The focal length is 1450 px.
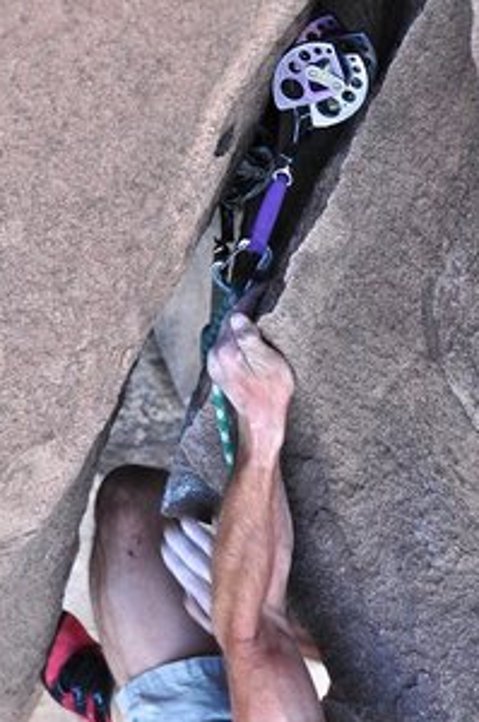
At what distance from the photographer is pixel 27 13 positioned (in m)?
1.11

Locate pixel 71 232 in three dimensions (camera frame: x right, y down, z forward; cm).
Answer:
(-15, -11, 129)

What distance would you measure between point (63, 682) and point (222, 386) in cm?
60

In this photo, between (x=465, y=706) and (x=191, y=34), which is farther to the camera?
(x=465, y=706)

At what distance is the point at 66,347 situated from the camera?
138 centimetres

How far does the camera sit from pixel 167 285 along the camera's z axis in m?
1.45

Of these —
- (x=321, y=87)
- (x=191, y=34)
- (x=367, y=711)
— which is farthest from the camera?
(x=367, y=711)

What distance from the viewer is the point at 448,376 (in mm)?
1432

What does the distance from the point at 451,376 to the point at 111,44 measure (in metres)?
0.48

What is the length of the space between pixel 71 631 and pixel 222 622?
0.45 meters

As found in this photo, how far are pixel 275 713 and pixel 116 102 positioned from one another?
672mm

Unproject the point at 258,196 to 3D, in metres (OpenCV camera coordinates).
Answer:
(0.02, -0.18, 1.57)

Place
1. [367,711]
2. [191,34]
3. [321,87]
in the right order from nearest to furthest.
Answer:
1. [191,34]
2. [321,87]
3. [367,711]

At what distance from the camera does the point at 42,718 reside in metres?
2.45

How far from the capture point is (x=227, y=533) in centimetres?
160

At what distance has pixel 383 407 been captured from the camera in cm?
153

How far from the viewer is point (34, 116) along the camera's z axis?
46.7 inches

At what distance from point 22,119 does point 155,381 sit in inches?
45.2

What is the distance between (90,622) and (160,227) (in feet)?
3.70

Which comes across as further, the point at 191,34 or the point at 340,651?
the point at 340,651

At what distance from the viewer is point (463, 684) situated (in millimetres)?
1618

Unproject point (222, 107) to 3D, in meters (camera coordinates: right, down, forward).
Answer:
(-0.01, -0.22, 1.31)
